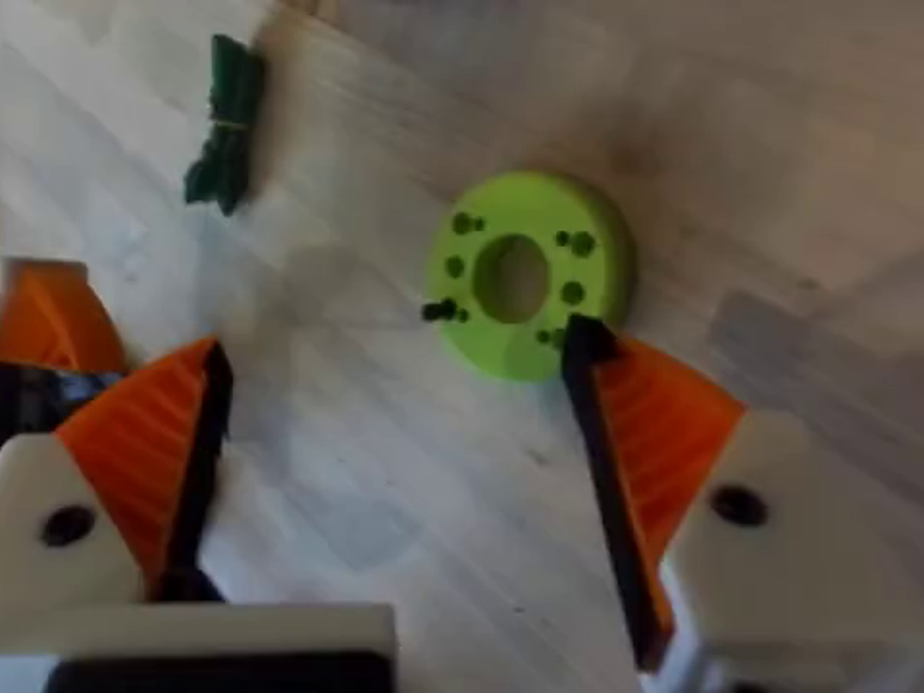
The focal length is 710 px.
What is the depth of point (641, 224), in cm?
28.5
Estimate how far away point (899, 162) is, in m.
0.228
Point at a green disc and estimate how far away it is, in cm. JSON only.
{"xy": [528, 270], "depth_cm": 31.5}
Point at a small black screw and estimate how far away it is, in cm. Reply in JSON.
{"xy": [441, 307], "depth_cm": 32.2}
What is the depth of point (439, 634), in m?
0.364
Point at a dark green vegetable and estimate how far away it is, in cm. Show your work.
Position in the image: (224, 126)
Edges: (213, 202), (242, 43)
Size in the image = √((242 - 213)² + (202 - 43)²) = 162 px
True size ≈ 9.5 cm
Depth = focal length × true size / size in the image = 710 × 9.5 / 162 = 41.6 cm
